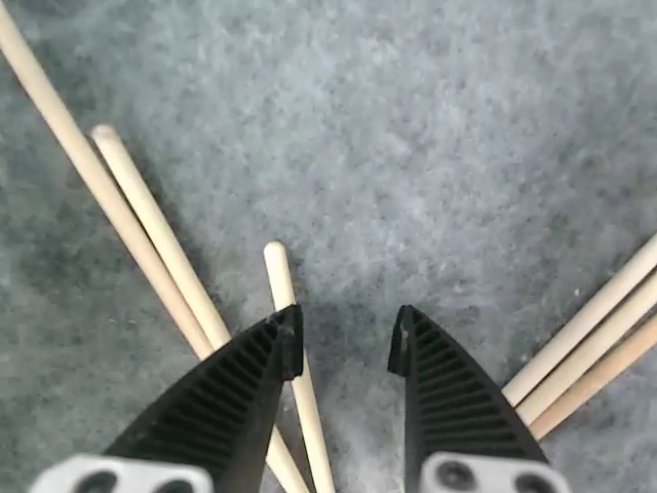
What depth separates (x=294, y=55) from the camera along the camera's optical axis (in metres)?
0.120

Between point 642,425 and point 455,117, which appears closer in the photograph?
point 455,117

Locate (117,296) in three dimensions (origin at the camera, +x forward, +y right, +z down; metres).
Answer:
(0.131, -0.062, 0.014)

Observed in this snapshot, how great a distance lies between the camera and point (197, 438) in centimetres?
8.4

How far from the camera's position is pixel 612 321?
0.133m

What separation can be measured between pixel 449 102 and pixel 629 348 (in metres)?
0.089

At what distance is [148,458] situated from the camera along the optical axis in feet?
0.252

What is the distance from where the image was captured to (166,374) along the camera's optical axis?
0.136 metres

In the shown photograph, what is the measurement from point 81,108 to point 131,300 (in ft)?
0.173

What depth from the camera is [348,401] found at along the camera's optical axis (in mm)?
141

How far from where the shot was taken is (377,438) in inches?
5.65

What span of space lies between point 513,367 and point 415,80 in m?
0.088

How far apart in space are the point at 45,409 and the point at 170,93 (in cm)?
9.9

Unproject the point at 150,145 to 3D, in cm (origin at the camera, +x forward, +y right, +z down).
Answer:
(12.3, -5.0, -2.7)

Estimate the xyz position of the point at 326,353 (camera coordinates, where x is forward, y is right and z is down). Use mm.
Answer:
(137, -3, 32)

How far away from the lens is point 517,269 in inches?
5.26

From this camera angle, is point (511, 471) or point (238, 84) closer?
point (511, 471)

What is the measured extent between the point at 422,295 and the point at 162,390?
0.081 meters

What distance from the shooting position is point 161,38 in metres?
0.118

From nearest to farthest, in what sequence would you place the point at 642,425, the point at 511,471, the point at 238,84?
1. the point at 511,471
2. the point at 238,84
3. the point at 642,425

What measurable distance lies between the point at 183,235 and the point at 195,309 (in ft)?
0.068

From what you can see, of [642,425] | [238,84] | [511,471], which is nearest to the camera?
[511,471]

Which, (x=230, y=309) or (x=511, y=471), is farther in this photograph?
(x=230, y=309)
